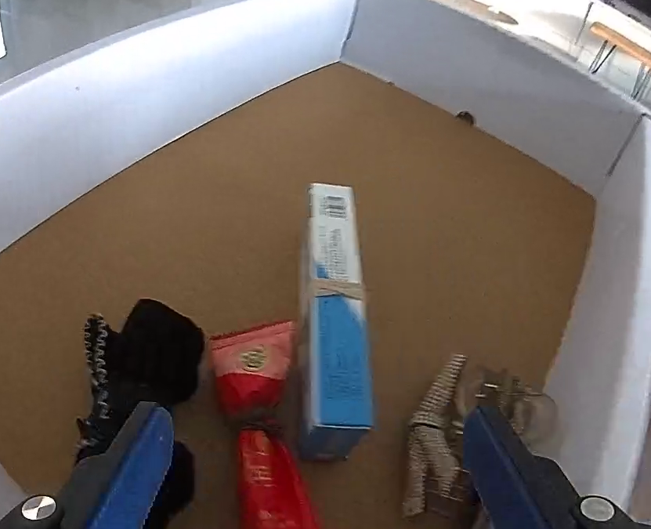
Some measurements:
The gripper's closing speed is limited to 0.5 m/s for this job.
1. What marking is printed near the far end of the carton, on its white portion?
A barcode is printed on the white portion near the far end.
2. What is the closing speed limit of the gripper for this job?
0.5 m/s
3. At what distance from the camera does the red tube located at (x=265, y=463) appear? Reply in plain English.
Looks like 16.9 centimeters.
4. What depth would a depth sensor at the camera report for the spot at pixel (x=231, y=11)? Reply in plain English.
The spot at pixel (x=231, y=11) sits about 27.5 centimeters away.
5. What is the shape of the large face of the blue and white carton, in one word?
Rectangular
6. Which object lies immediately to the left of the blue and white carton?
A red packet lies immediately to the left of the carton.
7. What is the distance between the spot at pixel (x=231, y=11) and the red tube located at (x=265, y=463), measured point to point? Reply in plain English.
Estimated: 26.2 centimeters.
